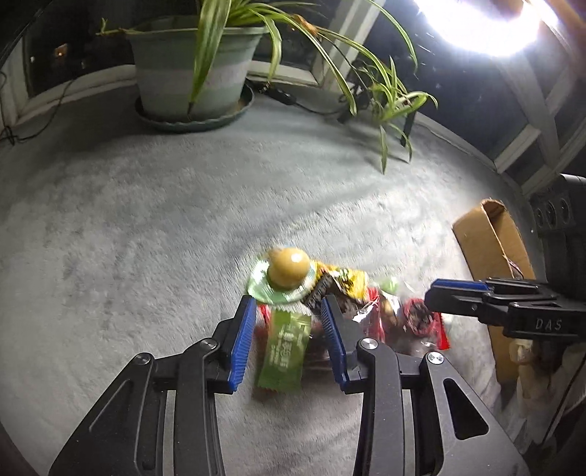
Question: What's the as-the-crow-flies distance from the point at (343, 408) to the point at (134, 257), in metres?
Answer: about 0.183 m

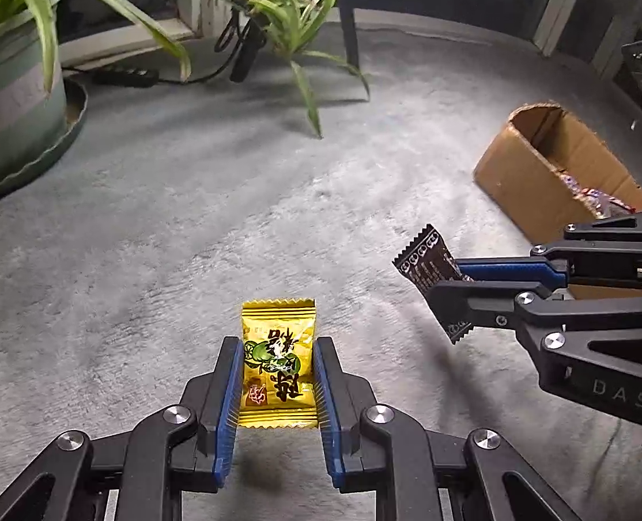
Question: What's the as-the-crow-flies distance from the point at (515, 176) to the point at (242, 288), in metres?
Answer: about 0.207 m

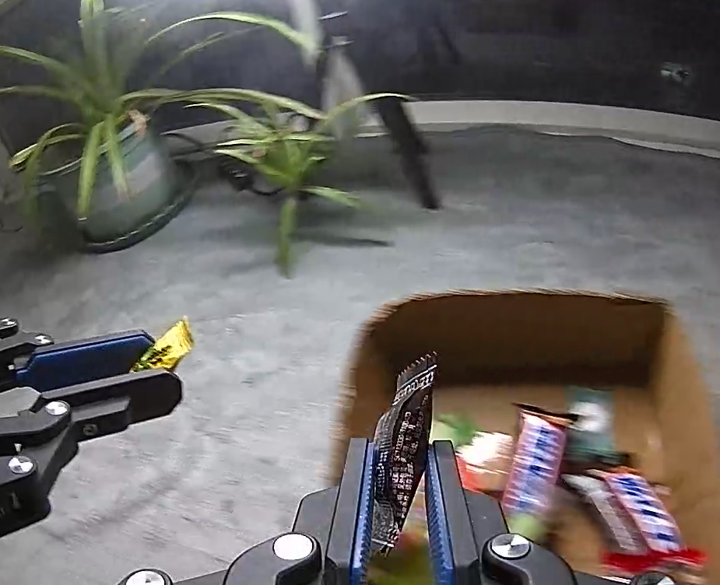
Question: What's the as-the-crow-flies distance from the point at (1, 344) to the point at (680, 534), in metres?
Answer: about 0.320 m

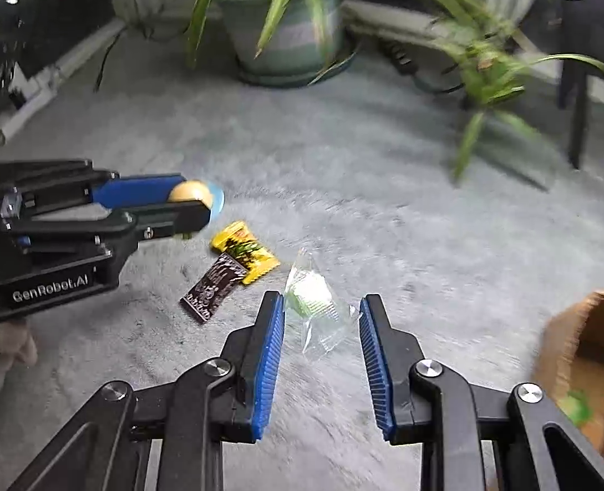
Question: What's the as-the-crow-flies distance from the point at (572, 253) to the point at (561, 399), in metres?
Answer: about 0.144 m

